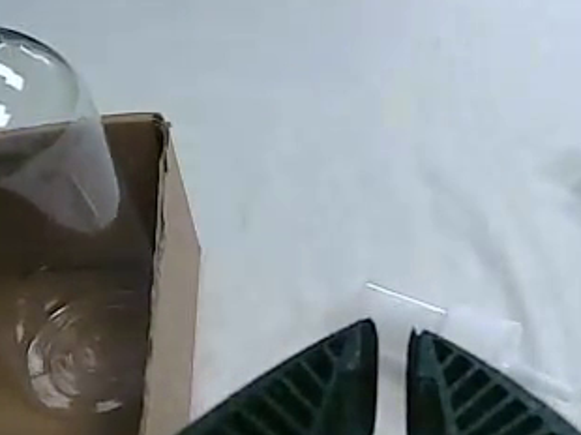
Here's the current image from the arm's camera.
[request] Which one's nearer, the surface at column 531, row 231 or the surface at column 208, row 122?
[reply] Between the surface at column 208, row 122 and the surface at column 531, row 231, the nearer to the camera turns out to be the surface at column 531, row 231.
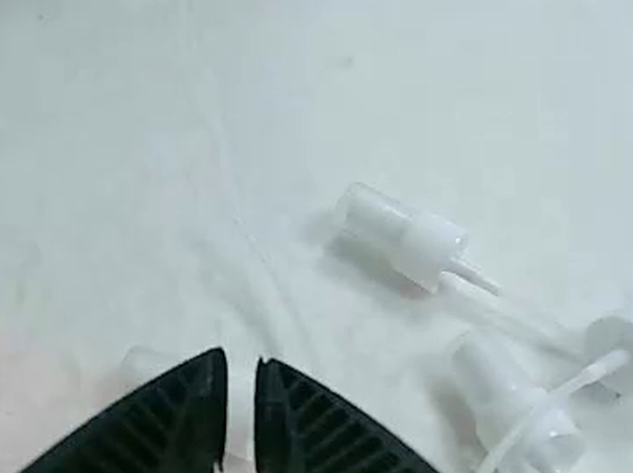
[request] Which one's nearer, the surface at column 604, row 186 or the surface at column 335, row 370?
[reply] Between the surface at column 335, row 370 and the surface at column 604, row 186, the nearer to the camera turns out to be the surface at column 335, row 370.
